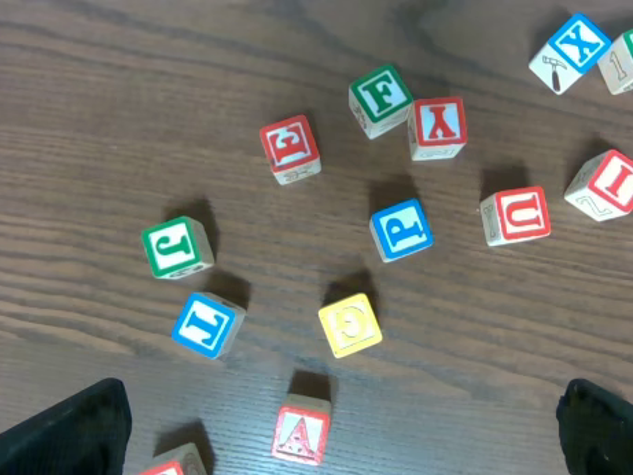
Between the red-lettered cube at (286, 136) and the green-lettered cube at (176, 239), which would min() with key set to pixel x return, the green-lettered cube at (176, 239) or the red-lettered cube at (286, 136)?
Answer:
the green-lettered cube
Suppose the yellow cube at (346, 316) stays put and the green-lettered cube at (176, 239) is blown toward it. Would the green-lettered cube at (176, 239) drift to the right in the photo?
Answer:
yes
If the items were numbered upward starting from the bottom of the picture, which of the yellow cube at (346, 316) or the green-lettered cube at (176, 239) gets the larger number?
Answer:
the green-lettered cube
